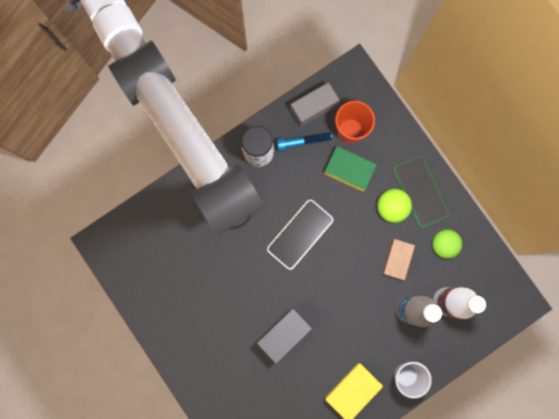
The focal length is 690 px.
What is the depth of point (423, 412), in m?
2.366
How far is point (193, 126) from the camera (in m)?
1.067
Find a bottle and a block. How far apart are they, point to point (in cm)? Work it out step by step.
Bottle: at (417, 310), depth ≈ 132.3 cm
Block: at (398, 259), depth ≈ 148.0 cm
Difference in the image plane ≈ 8.6 cm
Depth difference = 148.0 - 132.3 = 15.7 cm
Straight-line distance = √(difference in the image plane² + depth difference²) = √(8.6² + 15.7²) = 17.9 cm
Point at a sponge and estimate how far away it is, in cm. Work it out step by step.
Location: (350, 168)
Edges: (330, 159), (370, 178)
Apparent size = √((370 - 330)² + (178 - 159)²) = 44 px
Real size ≈ 9.4 cm
Depth = focal length · real size / apparent size = 690 · 9.4 / 44 = 147.4 cm
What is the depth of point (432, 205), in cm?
151.2
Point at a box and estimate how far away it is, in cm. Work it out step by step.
Location: (284, 335)
Edges: (267, 352), (301, 318)
Apparent size = √((301 - 267)² + (352 - 318)²) = 48 px
Real size ≈ 10.1 cm
Depth = focal length · real size / apparent size = 690 · 10.1 / 48 = 145.2 cm
